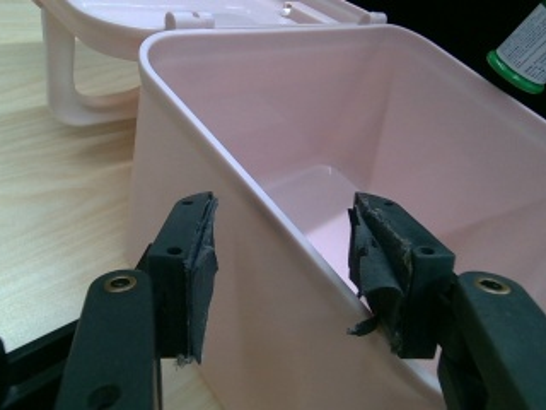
estimated 3D distance, the point at (393, 50) to the point at (43, 183) ... 252mm
depth reading for the box wall at pixel (275, 282) ... 99mm
distance the point at (178, 281) to the point at (420, 392) ... 54mm
the point at (528, 193) depth value ... 239mm
the point at (43, 183) distance from viewpoint ... 224mm
